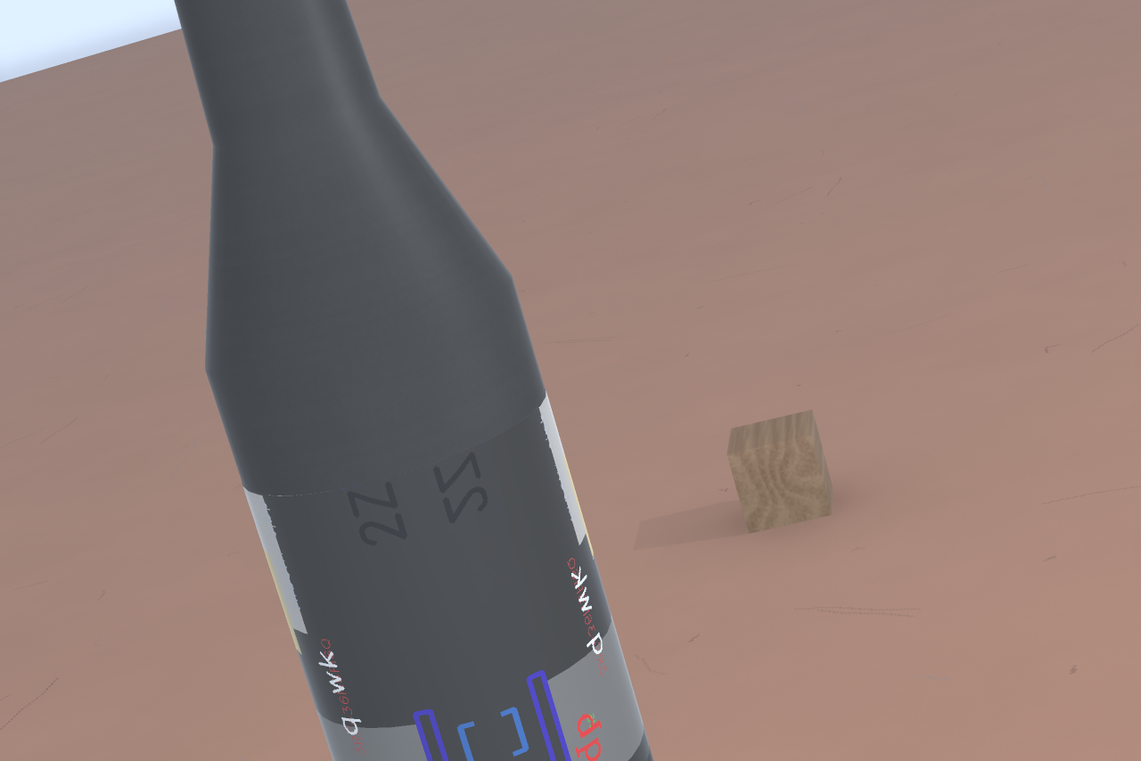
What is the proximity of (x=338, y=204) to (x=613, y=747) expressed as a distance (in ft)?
0.380

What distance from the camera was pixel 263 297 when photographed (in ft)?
1.389

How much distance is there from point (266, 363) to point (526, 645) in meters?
0.070

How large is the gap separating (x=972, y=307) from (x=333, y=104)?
482 millimetres

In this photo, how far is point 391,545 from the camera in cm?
42.7

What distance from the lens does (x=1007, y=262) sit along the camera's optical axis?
0.916 metres

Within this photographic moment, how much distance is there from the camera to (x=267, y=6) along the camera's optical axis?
41.8 centimetres

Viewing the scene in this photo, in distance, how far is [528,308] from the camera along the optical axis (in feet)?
3.523

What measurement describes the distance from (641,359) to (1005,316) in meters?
0.153

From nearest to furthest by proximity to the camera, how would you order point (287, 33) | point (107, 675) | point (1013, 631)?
1. point (287, 33)
2. point (1013, 631)
3. point (107, 675)

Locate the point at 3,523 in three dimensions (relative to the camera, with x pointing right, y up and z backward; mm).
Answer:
(-229, -58, -961)

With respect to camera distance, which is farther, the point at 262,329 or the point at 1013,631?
the point at 1013,631

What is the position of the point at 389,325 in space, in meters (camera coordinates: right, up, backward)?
(-0.032, 0.010, -0.420)

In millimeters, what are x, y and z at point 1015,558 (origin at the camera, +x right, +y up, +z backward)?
(116, -46, -622)

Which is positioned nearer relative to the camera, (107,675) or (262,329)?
(262,329)

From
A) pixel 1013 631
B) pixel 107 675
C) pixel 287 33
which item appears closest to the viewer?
pixel 287 33

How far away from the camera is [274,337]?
422 millimetres

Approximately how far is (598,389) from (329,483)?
48.1cm

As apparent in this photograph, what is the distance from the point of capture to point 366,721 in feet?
1.447

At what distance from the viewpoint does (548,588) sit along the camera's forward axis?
43.9 cm

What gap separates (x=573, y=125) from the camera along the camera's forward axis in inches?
61.97

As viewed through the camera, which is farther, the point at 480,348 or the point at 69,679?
the point at 69,679

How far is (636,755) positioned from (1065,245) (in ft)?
1.663
